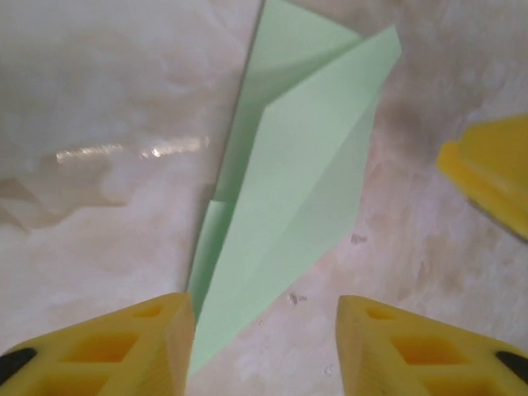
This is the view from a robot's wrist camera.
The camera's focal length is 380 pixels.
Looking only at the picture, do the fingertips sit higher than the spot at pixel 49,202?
no
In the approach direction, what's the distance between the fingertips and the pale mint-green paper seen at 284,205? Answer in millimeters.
98 millimeters
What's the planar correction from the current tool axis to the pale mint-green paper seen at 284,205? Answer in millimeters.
10 millimeters to the right, 26 millimeters down
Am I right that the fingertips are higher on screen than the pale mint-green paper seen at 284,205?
no
